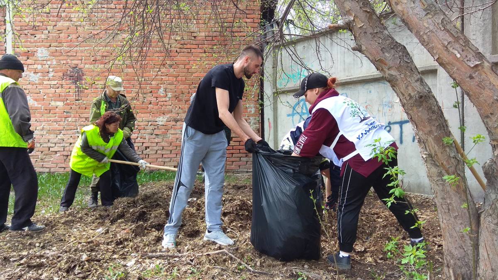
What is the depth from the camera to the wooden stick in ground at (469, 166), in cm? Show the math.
Edges: (453, 140), (485, 189)
True size across the view ≈ 32.6 cm
Size in pixels = sqrt((485 - 453)^2 + (189 - 140)^2) = 59 px
Focal length ≈ 400 px
Distance = focal length * true size / size in pixels = 400 * 32.6 / 59 = 221.0 cm
